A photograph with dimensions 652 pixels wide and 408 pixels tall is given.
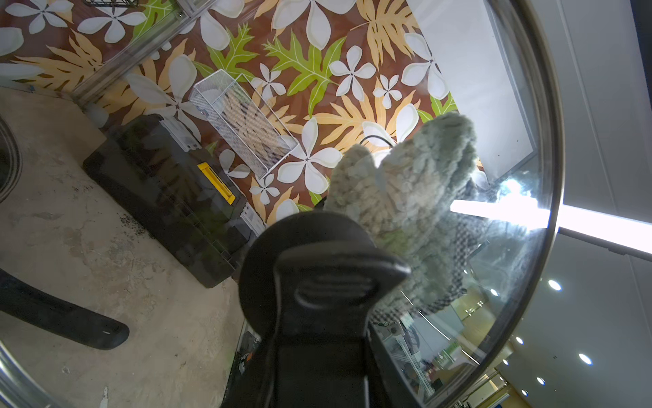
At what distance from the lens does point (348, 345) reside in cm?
7.6

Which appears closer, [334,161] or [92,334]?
[92,334]

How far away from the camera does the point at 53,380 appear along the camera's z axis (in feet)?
0.92

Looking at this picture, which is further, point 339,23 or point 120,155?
point 339,23

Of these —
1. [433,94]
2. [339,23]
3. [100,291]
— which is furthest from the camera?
[433,94]

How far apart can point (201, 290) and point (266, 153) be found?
0.42 m

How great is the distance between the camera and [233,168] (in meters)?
0.74

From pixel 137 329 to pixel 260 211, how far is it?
43.4 cm

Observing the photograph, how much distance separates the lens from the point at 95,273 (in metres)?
0.39

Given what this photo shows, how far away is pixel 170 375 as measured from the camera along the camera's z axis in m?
0.40

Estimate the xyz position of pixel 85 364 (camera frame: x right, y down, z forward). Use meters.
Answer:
(-0.328, 0.211, 0.313)

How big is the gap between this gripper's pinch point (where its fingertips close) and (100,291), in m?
0.48

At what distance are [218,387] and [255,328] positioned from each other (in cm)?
53.0

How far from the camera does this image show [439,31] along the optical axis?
2.453 feet

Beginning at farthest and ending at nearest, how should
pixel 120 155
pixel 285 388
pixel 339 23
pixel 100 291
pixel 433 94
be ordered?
pixel 433 94 → pixel 339 23 → pixel 120 155 → pixel 100 291 → pixel 285 388

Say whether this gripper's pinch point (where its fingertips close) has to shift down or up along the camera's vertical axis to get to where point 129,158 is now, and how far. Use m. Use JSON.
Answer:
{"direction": "up", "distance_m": 0.136}

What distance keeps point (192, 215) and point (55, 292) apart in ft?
0.82

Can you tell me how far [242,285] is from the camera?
0.279 feet

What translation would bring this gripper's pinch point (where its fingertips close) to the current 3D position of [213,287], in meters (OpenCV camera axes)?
(-0.308, 0.178, 0.542)

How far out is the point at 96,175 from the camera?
1.636ft

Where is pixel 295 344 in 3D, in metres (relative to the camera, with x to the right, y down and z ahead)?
(-0.009, 0.044, 0.075)

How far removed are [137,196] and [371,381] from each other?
632mm

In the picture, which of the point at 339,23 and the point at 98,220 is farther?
the point at 339,23

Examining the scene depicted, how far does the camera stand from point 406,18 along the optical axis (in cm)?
72.7

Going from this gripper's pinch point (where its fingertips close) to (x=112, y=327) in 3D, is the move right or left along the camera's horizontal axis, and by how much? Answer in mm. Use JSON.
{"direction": "left", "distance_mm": 229}

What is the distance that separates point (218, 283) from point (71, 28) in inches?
24.63

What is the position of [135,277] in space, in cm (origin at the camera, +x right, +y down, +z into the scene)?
(-37.5, 14.3, 45.2)
